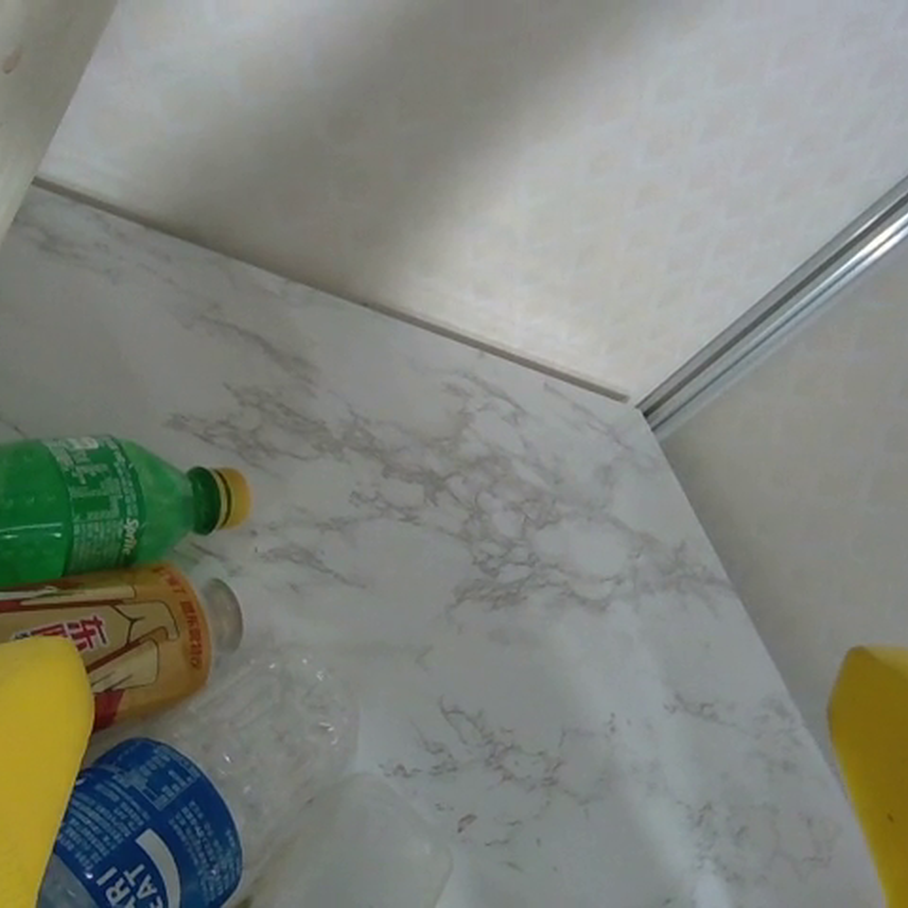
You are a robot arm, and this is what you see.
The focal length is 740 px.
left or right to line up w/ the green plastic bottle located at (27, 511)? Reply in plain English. I'd say left.
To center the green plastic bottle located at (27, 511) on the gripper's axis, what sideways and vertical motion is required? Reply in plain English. The gripper should go 155 millimeters left and 76 millimeters down.
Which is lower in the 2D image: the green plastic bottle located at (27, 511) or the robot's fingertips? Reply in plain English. The robot's fingertips are lower in the 2D image.
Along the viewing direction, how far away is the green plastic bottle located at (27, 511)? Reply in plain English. Approximately 263 millimeters.
